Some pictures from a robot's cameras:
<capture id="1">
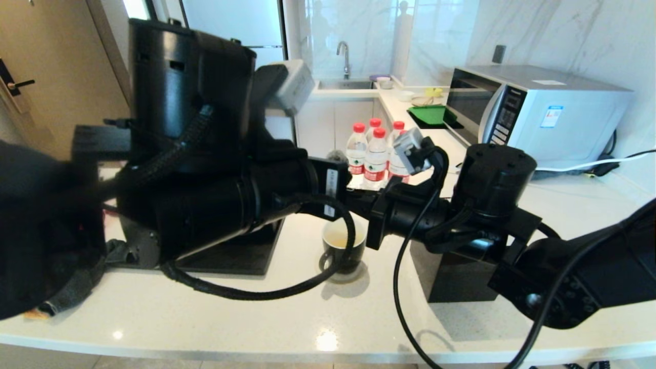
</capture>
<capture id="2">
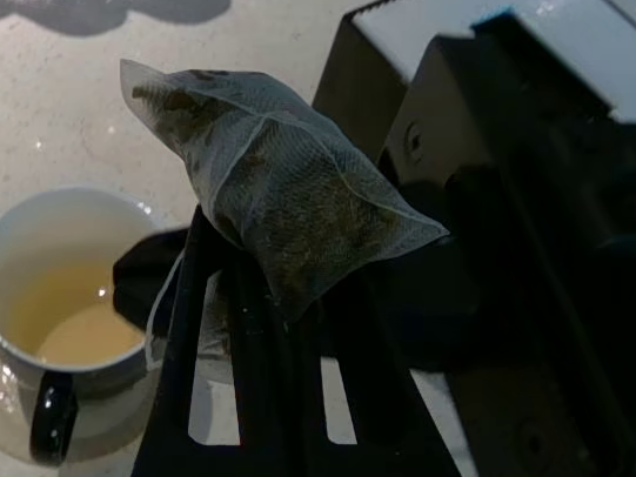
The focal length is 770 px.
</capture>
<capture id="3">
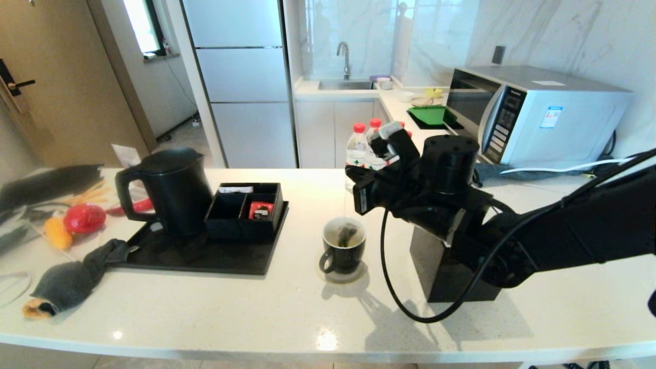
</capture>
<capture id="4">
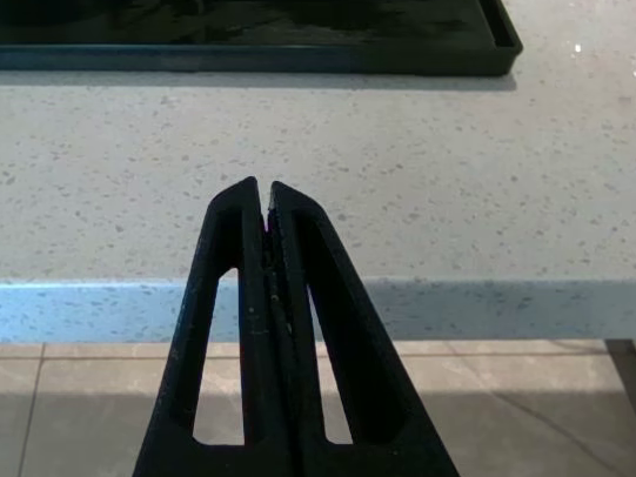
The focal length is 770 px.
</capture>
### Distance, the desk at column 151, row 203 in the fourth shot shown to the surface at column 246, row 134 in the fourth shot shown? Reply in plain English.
That's roughly 2.7 inches.

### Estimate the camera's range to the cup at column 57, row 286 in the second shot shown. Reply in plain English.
Estimated at 14.7 inches.

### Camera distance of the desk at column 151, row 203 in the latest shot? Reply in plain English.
The camera is 13.6 inches from the desk at column 151, row 203 in the latest shot.

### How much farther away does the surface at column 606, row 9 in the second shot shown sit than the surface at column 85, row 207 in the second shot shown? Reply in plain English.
The surface at column 606, row 9 in the second shot shown sits 2.1 inches further back.

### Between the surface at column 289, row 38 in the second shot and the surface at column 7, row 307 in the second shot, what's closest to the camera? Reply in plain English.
Should be the surface at column 7, row 307 in the second shot.

